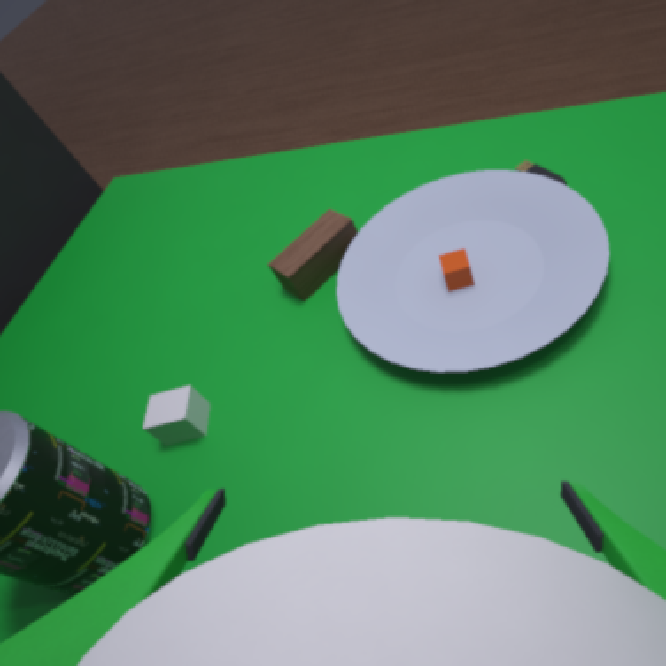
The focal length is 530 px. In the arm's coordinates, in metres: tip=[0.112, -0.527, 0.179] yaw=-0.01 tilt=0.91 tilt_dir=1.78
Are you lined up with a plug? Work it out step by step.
Plug: pixel (539, 170)
Where the gripper would land if lowered vertically: (493, 624)
Error right in the picture ≈ 0.082 m
Error up in the picture ≈ 0.322 m
Picture right, in the arm's axes = (cos(yaw), sin(yaw)) = (cos(-0.01), sin(-0.01)) = (1.000, -0.010)
Picture up, in the arm's axes = (-sin(yaw), cos(yaw)) = (0.010, 1.000)
Move = error right × picture right + error up × picture up = 0.082 × (1.000, -0.010) + 0.322 × (0.010, 1.000) = (0.085, 0.321) m
Goal = tip + move = (0.112, -0.527) + (0.085, 0.321) = (0.197, -0.206) m
Distance to move = √(0.085² + 0.321²) = 0.332 m
Lined up (within 0.02 m)? 0.332 ≥ 0.02, so no
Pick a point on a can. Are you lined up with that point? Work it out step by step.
Can: pixel (32, 505)
Where the gripper would land if lowered vertically: (493, 624)
Error right in the picture ≈ -0.215 m
Error up in the picture ≈ 0.054 m
Picture right, in the arm's axes = (cos(yaw), sin(yaw)) = (cos(-0.01), sin(-0.01)) = (1.000, -0.010)
Picture up, in the arm's axes = (-sin(yaw), cos(yaw)) = (0.010, 1.000)
Move = error right × picture right + error up × picture up = -0.215 × (1.000, -0.010) + 0.054 × (0.010, 1.000) = (-0.214, 0.056) m
Goal = tip + move = (0.112, -0.527) + (-0.214, 0.056) = (-0.102, -0.471) m
Distance to move = √((-0.214)² + 0.056²) = 0.221 m
Lined up (within 0.02 m)? 0.221 ≥ 0.02, so no
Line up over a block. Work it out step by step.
Block: pixel (456, 270)
Where the gripper would land if lowered vertically: (493, 624)
Error right in the picture ≈ 0.007 m (measured parallel to the ground, though from here the point appears left of the landing spot)
Error up in the picture ≈ 0.218 m
Picture right, in the arm's axes = (cos(yaw), sin(yaw)) = (cos(-0.01), sin(-0.01)) = (1.000, -0.010)
Picture up, in the arm's axes = (-sin(yaw), cos(yaw)) = (0.010, 1.000)
Move = error right × picture right + error up × picture up = 0.007 × (1.000, -0.010) + 0.218 × (0.010, 1.000) = (0.009, 0.218) m
Goal = tip + move = (0.112, -0.527) + (0.009, 0.218) = (0.121, -0.309) m
Distance to move = √(0.009² + 0.218²) = 0.218 m
Already lined up (within 0.02 m)? 0.218 ≥ 0.02, so no
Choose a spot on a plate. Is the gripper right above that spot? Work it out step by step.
Plate: pixel (511, 255)
Where the gripper would land if lowered vertically: (493, 624)
Error right in the picture ≈ 0.046 m
Error up in the picture ≈ 0.240 m
Picture right, in the arm's axes = (cos(yaw), sin(yaw)) = (cos(-0.01), sin(-0.01)) = (1.000, -0.010)
Picture up, in the arm's axes = (-sin(yaw), cos(yaw)) = (0.010, 1.000)
Move = error right × picture right + error up × picture up = 0.046 × (1.000, -0.010) + 0.240 × (0.010, 1.000) = (0.048, 0.240) m
Goal = tip + move = (0.112, -0.527) + (0.048, 0.240) = (0.160, -0.287) m
Distance to move = √(0.048² + 0.240²) = 0.245 m
Lined up (within 0.02 m)? 0.245 ≥ 0.02, so no
